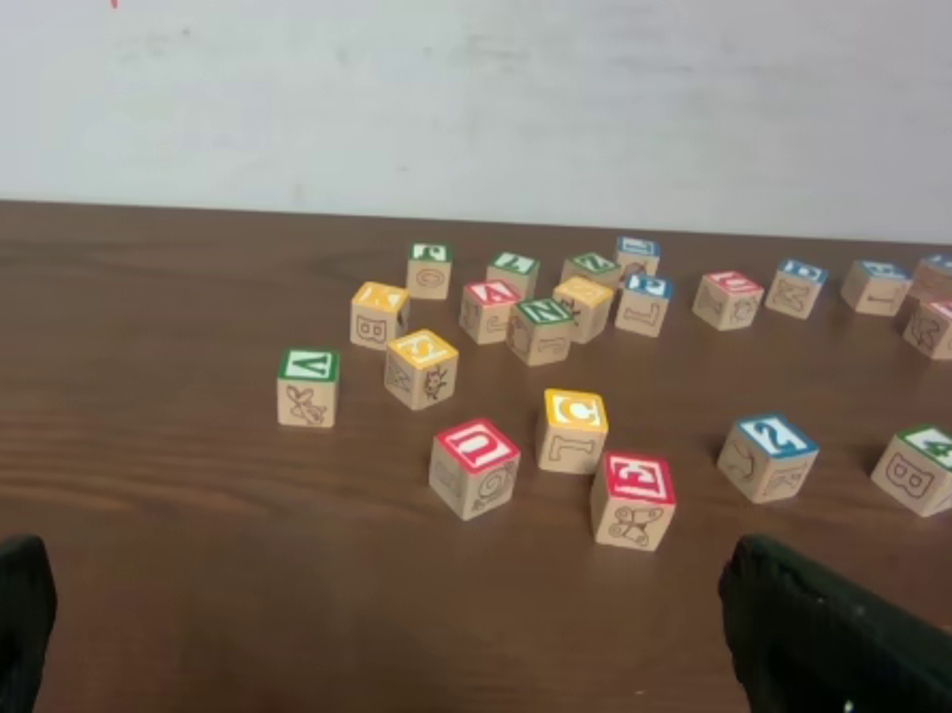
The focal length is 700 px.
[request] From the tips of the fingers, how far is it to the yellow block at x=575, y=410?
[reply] About 0.272 meters.
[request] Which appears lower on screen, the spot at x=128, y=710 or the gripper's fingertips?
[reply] In the picture, the spot at x=128, y=710 appears lower than the gripper's fingertips.
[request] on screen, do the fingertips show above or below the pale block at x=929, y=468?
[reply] The fingertips appear below the pale block at x=929, y=468 in the 2D image.
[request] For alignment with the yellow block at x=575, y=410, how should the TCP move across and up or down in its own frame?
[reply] You'd move 0.097 meters to the right and 0.118 meters down.
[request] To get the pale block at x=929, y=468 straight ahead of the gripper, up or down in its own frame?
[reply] For pointing at the pale block at x=929, y=468, the required vertical shift in gripper coordinates is down.
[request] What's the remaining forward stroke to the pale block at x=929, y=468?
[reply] Still 0.200 meters.
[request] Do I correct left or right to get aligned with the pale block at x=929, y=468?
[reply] Right, no doubt.
